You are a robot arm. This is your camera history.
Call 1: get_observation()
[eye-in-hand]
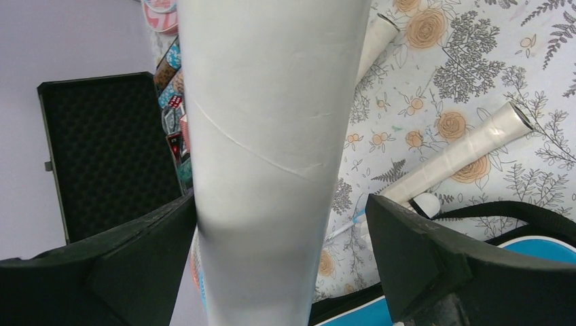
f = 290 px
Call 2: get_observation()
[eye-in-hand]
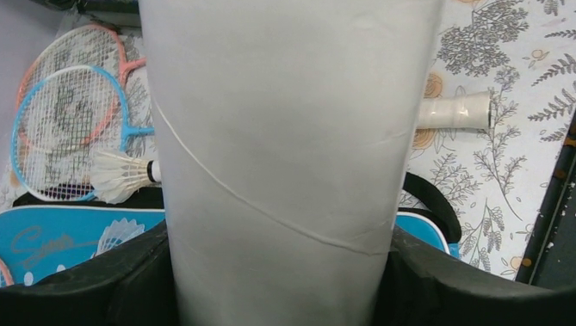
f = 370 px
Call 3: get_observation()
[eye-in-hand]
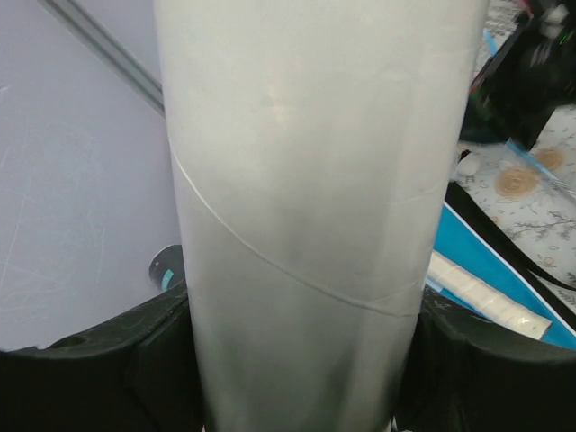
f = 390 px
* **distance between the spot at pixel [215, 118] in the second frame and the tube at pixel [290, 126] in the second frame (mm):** 13
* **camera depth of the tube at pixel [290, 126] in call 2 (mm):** 61
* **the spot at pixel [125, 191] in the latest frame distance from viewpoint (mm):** 575
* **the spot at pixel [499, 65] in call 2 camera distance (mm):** 320
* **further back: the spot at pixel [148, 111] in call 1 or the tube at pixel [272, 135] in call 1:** spot at pixel [148, 111] in call 1
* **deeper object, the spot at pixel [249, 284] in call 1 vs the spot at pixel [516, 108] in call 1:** spot at pixel [516, 108] in call 1
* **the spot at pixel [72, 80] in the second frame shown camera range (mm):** 549
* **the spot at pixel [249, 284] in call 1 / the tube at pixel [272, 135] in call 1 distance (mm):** 71
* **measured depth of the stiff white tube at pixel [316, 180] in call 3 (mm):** 61
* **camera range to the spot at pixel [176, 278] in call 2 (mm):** 93
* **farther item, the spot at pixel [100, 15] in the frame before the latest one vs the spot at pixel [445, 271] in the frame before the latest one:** spot at pixel [100, 15] in the frame before the latest one
